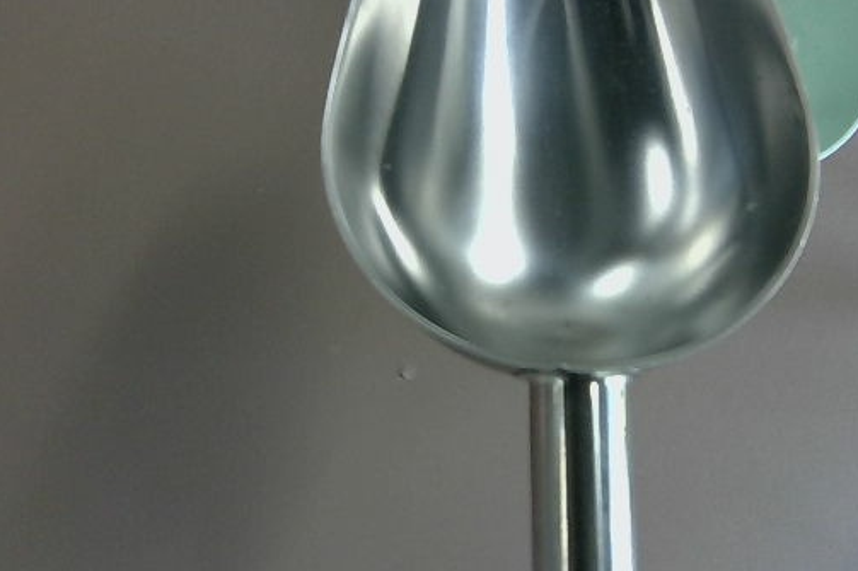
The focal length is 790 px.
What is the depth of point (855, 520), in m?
0.398
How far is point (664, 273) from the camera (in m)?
0.146
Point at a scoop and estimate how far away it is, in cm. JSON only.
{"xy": [570, 152], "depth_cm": 15.4}
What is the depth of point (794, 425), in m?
0.396
